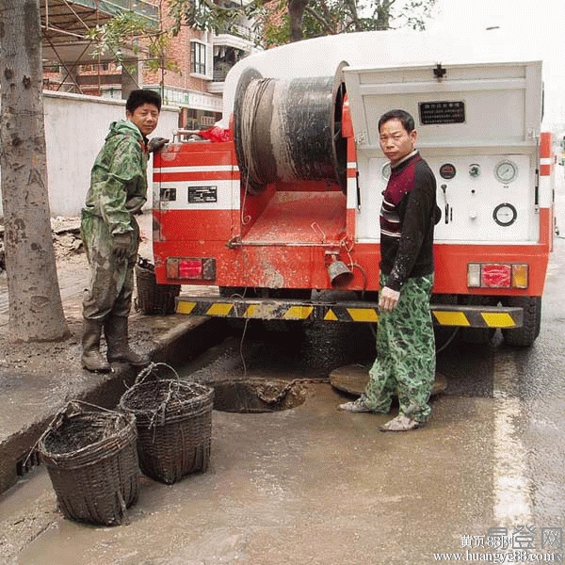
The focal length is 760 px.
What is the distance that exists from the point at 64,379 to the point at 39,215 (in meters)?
1.40

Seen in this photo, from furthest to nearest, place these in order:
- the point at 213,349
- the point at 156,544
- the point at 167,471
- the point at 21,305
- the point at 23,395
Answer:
the point at 213,349
the point at 21,305
the point at 23,395
the point at 167,471
the point at 156,544

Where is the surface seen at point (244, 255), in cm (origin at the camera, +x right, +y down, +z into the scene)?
(-27, -19, 533)

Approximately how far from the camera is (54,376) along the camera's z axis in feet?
16.0

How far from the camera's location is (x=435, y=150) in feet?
16.3

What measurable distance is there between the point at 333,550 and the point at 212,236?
2.77 metres

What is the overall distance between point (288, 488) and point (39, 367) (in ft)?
7.05

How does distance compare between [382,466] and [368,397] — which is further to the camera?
[368,397]

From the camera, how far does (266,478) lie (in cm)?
385

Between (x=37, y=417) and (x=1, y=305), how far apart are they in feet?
11.9

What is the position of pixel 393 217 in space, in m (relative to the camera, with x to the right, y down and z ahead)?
(0.65, -0.38, 4.49)

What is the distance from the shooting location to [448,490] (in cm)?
365

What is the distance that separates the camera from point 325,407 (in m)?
4.98

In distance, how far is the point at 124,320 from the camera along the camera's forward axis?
204 inches

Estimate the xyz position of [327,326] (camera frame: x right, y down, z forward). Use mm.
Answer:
(429, 420, 7332)

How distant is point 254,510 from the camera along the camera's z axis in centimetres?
347

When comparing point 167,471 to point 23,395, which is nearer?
point 167,471

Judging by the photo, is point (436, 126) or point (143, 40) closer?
point (436, 126)

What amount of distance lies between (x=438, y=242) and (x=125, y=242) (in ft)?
6.56

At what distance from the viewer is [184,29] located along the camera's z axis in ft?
112

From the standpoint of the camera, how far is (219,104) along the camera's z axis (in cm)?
3684

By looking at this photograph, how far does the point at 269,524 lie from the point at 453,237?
2.43 meters

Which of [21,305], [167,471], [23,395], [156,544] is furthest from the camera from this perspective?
[21,305]
